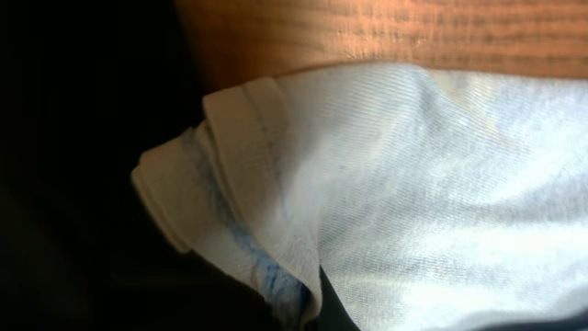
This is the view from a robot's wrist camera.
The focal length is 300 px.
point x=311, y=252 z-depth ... 0.092 m
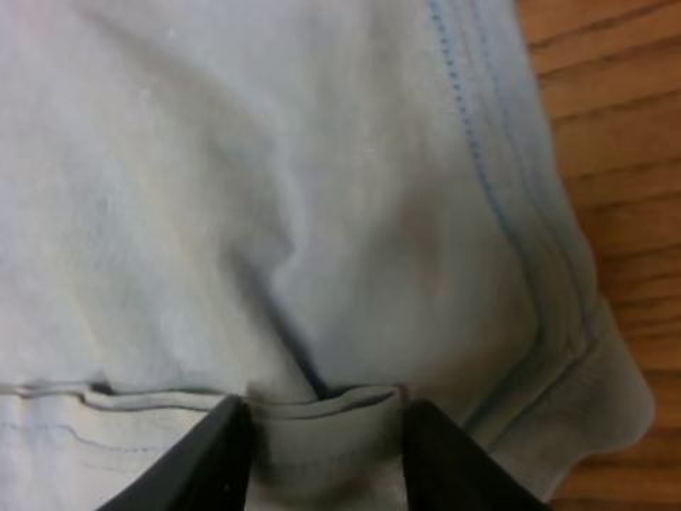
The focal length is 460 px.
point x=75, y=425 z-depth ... 0.126 m
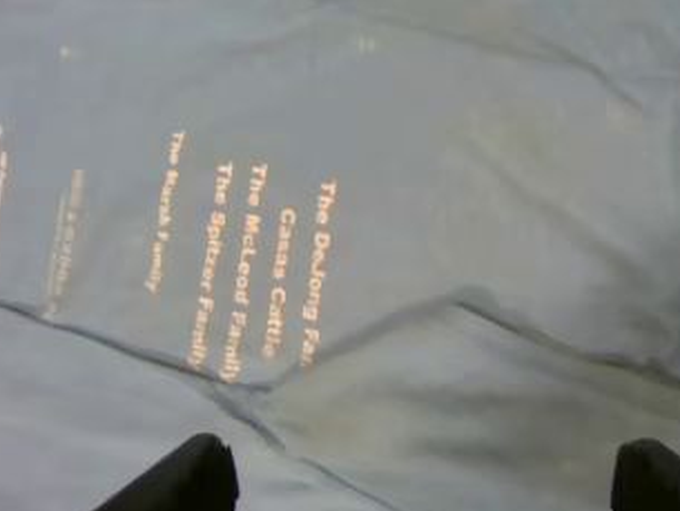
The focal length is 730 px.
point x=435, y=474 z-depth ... 0.347 m
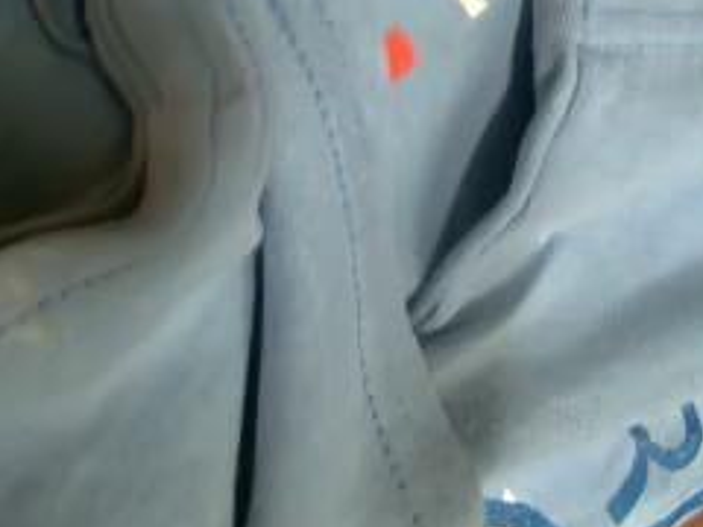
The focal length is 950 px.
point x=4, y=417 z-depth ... 0.138 m
